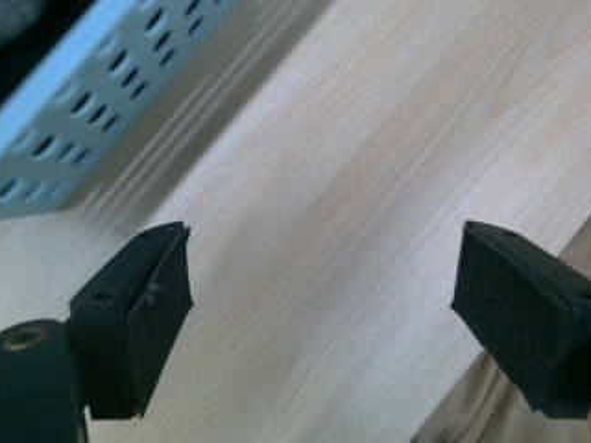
What's the distance from my viewpoint to pixel x=170, y=82, in cm? Reply in plain English.
Answer: The camera depth at pixel x=170, y=82 is 16.0 centimetres.
depth of pixel x=381, y=187
(Unit: cm) Reply in plain English.
Answer: The depth of pixel x=381, y=187 is 18.0 centimetres.
How much distance lies between pixel x=170, y=82 and pixel x=348, y=54, point to point, in cm? Reply in plain English.
Answer: The distance of pixel x=170, y=82 from pixel x=348, y=54 is about 7.6 centimetres.
Distance of pixel x=313, y=357 relative to pixel x=95, y=336, in cm? Reply in plain English.
Answer: The straight-line distance between pixel x=95, y=336 and pixel x=313, y=357 is 12.7 centimetres.
